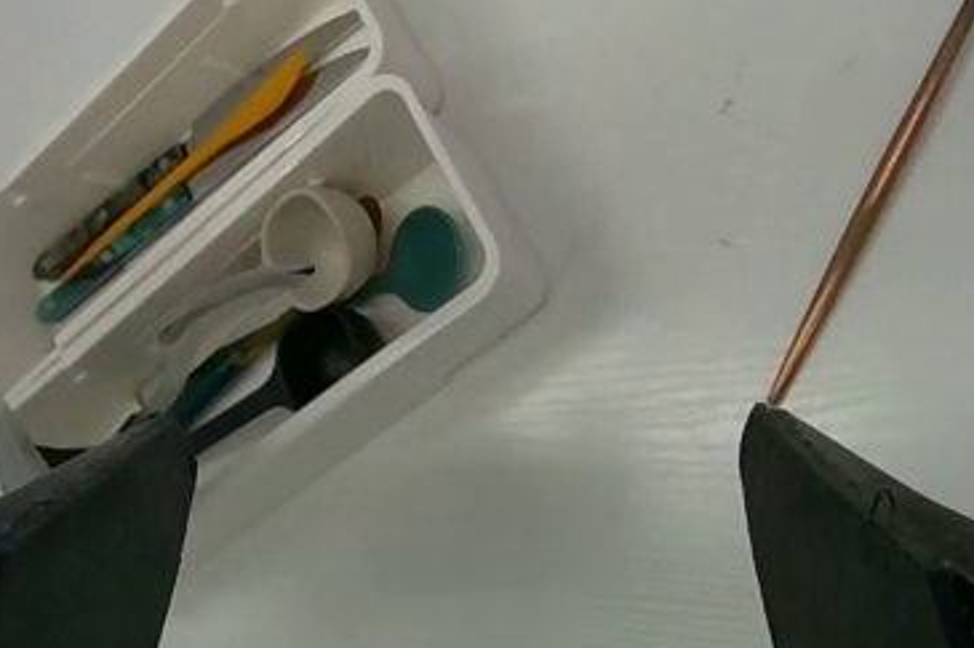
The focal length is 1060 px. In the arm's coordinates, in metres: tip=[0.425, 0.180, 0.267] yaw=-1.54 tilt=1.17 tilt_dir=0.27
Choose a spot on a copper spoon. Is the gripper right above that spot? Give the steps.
Copper spoon: at (908, 132)
Going straight down, the gripper lands at: (836, 499)
Offset right in the picture ~ 0.036 m
Offset up in the picture ~ 0.118 m
Picture right, in the arm's axes = (cos(yaw), sin(yaw)) = (cos(-1.54), sin(-1.54)) = (0.031, -1.000)
Picture up, in the arm's axes = (-sin(yaw), cos(yaw)) = (1.000, 0.031)
Move = offset right * picture right + offset up * picture up = 0.036 * (0.031, -1.000) + 0.118 * (1.000, 0.031) = (0.119, -0.032) m
Target = tip + move = (0.425, 0.180) + (0.119, -0.032) = (0.544, 0.148) m
Distance to move = sqrt(0.119**2 + (-0.032)**2) = 0.123 m
Lined up (within 0.02 m)? 0.123 >= 0.02, so no
